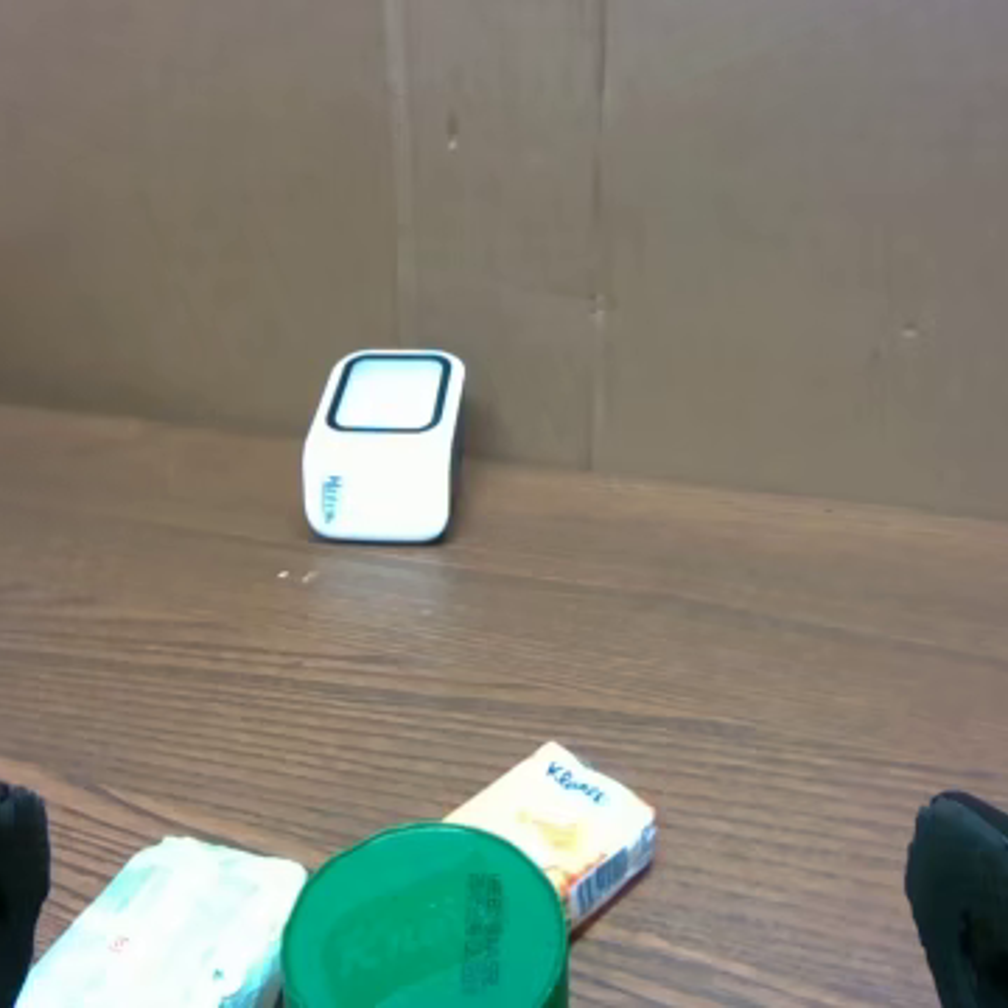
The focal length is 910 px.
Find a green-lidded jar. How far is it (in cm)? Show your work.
Pixel: (427, 928)
Endpoints: (292, 915), (561, 915)
Size in the image = 561 − 292 = 269 px
Real size ≈ 6.2 cm
Distance from the camera = focal length × real size ÷ size in the image = 910 × 6.2 ÷ 269 = 21.0 cm
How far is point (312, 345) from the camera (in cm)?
70.3
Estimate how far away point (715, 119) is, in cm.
53.3
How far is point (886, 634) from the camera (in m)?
0.456
